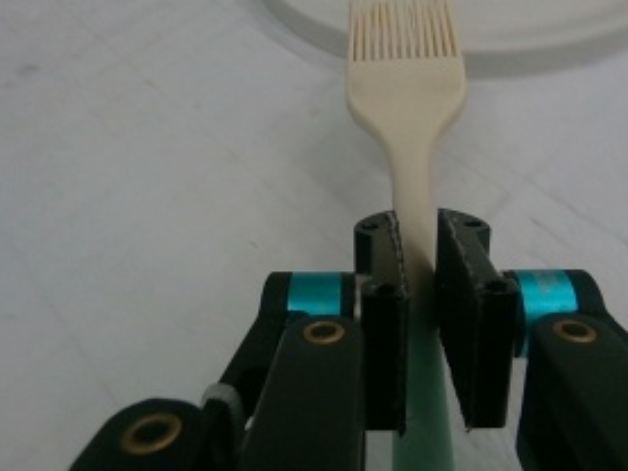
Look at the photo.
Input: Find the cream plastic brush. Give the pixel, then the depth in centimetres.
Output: (x=406, y=50), 12 cm
